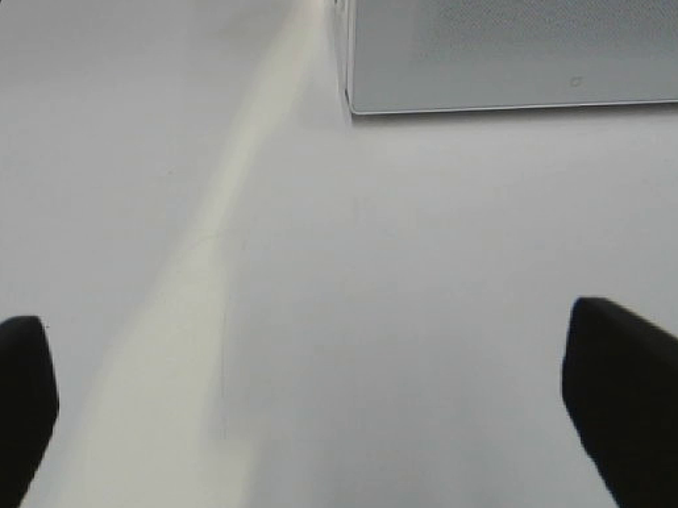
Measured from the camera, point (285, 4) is 651 mm away.
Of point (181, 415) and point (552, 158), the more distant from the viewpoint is point (552, 158).
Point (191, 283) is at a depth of 438 mm.
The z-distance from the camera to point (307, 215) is 478 mm.
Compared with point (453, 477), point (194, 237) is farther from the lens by 99 mm.
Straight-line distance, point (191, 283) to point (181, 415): 94 mm.
